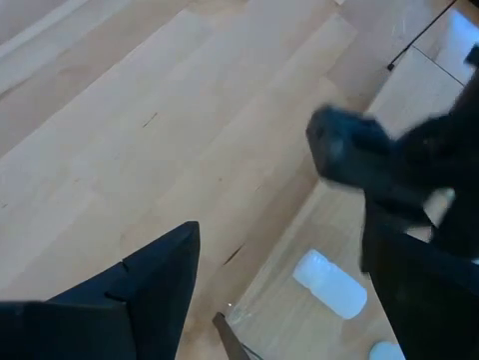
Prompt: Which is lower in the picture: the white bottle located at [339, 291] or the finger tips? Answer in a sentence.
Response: The white bottle located at [339, 291] is lower in the picture.

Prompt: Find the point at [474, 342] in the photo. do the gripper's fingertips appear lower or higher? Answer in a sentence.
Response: The gripper's fingertips are higher in the photo.

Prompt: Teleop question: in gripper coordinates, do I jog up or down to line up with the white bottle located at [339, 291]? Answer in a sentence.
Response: Go down.

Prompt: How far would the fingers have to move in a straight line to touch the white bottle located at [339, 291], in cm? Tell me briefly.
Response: Roughly 20.1 cm.

